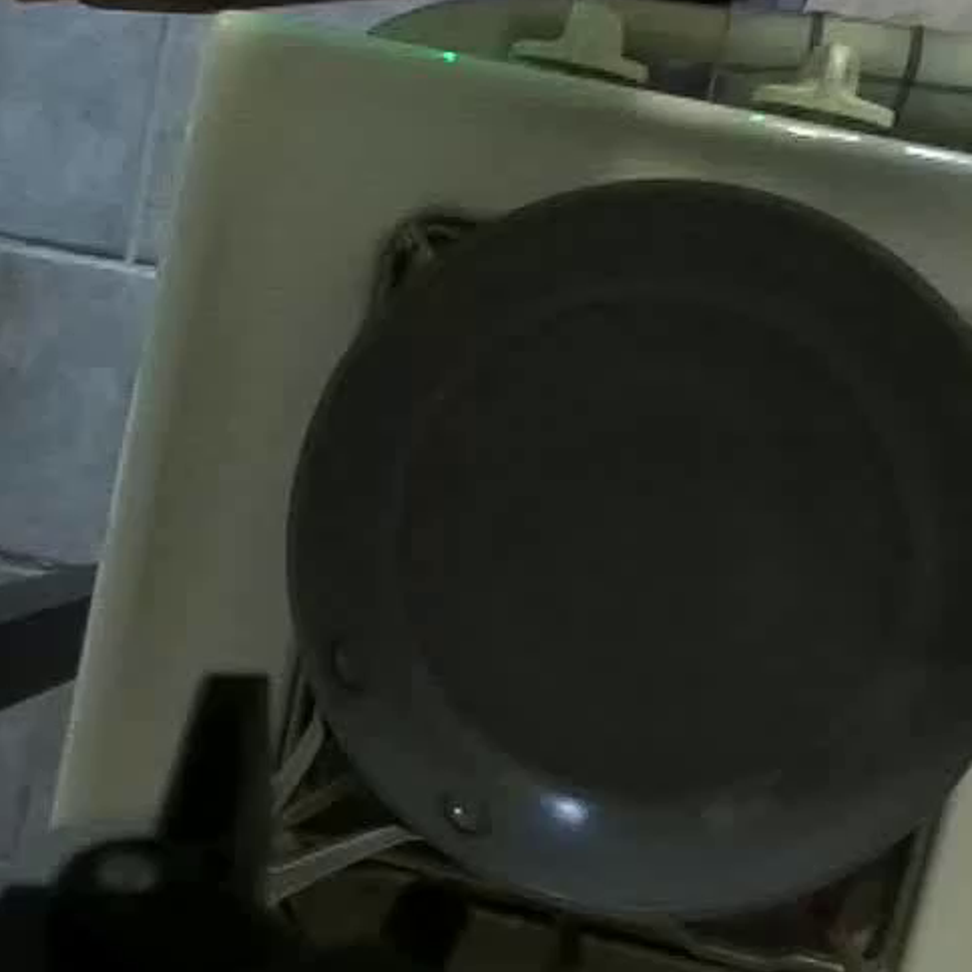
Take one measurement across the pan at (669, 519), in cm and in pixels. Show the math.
True size ≈ 20.7 cm
Edges: (663, 181), (663, 914)
Size in the image = 914 − 181 = 733 px
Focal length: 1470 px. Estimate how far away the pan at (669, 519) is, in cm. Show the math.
Depth = focal length × true size ÷ size in the image = 1470 × 20.7 ÷ 733 = 41.5 cm
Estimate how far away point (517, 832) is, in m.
0.44
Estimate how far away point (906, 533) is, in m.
0.43
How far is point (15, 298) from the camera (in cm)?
139.3
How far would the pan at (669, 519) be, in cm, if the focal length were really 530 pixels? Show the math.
Depth = focal length × true size ÷ size in the image = 530 × 20.7 ÷ 733 = 15.0 cm
